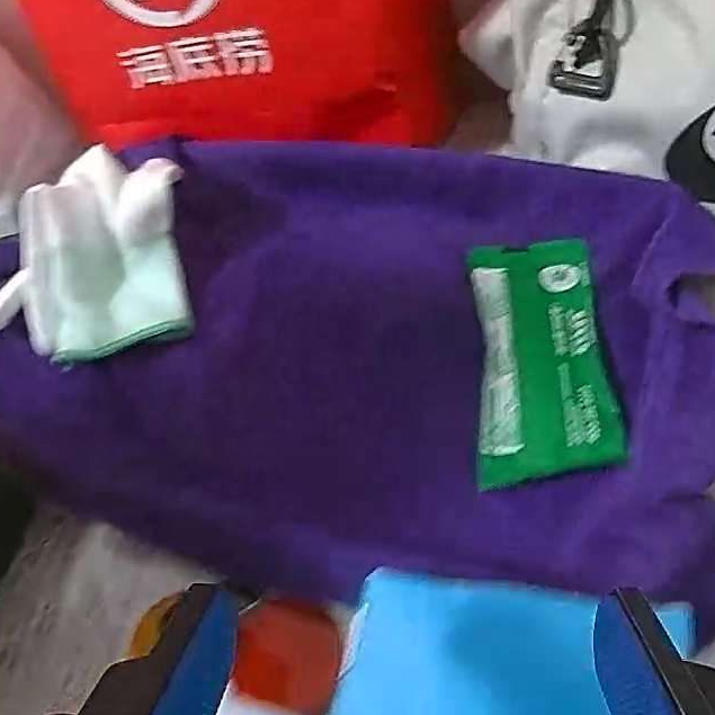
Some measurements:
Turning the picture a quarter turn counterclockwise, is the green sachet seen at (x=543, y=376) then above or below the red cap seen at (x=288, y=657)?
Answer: above
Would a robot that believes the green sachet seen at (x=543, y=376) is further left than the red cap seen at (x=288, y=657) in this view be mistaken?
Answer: yes
